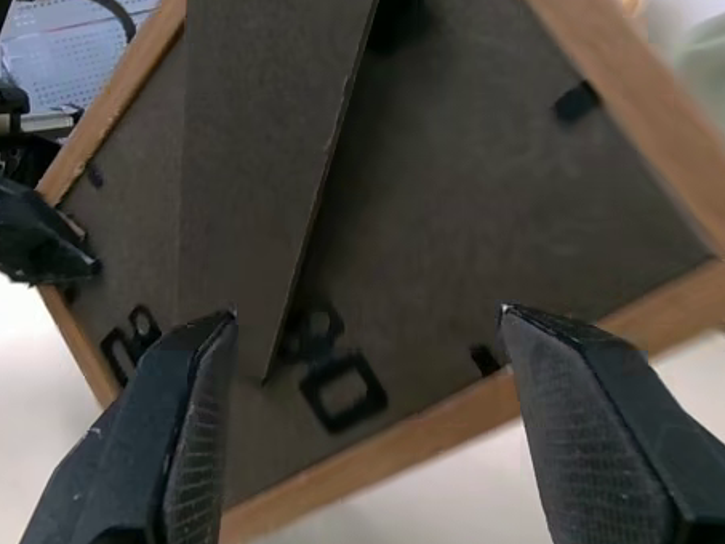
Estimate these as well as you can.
Operator: Which sits closer to the camera, the spot at pixel column 333, row 95 or the spot at pixel column 709, row 466, in this frame?
Robot: the spot at pixel column 709, row 466
Operator: Now determine: the spot at pixel column 26, row 250 or the spot at pixel column 612, row 205, which is farther from the camera?
Robot: the spot at pixel column 26, row 250
Operator: Find the distance between the spot at pixel column 154, row 458 and the spot at pixel column 26, row 250.
Robot: roughly 133 millimetres
Operator: Say the depth of the spot at pixel column 583, row 296.
Robot: roughly 101 millimetres
Operator: please estimate depth for the spot at pixel column 28, row 136
Robot: roughly 206 millimetres
